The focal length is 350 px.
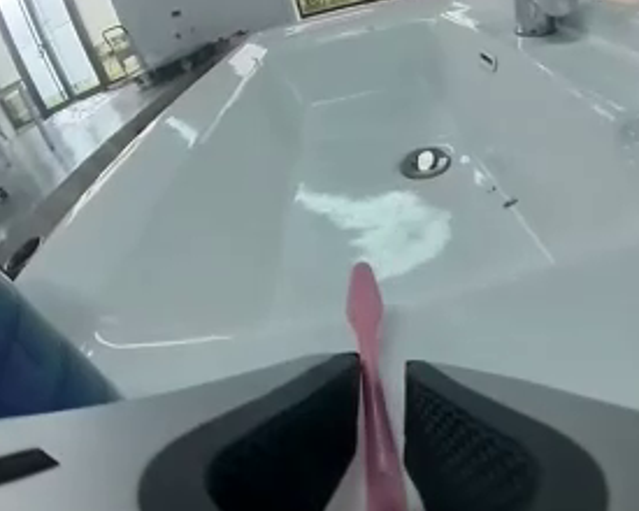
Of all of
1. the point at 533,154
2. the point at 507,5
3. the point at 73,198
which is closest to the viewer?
the point at 533,154

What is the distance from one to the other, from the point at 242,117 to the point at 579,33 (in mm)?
418

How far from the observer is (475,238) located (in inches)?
12.45

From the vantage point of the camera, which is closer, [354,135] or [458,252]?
[458,252]

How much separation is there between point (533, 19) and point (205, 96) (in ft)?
1.37

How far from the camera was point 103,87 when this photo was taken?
4.57 m

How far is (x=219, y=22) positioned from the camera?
11.655ft

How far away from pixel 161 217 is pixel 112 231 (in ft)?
0.16

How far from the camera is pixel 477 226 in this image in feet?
1.06

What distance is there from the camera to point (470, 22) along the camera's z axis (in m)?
0.38

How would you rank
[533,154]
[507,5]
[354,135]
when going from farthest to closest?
[354,135] > [507,5] > [533,154]

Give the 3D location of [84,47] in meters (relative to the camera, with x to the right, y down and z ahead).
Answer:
(-3.483, -2.739, 4.150)

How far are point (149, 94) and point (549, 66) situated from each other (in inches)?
150.50

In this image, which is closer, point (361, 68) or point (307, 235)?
point (307, 235)

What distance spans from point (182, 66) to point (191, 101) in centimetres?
395.8

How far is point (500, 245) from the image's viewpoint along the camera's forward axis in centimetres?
29.7

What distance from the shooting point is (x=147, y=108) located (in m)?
2.79

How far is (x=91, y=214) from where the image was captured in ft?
0.82

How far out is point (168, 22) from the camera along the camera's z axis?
11.688 feet

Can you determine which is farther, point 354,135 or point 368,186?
point 354,135

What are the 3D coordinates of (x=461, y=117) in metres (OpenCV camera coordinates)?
(0.188, -0.185, 0.420)

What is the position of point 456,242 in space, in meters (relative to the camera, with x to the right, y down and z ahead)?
(0.132, -0.010, 0.324)

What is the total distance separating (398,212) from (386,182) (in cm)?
6.0
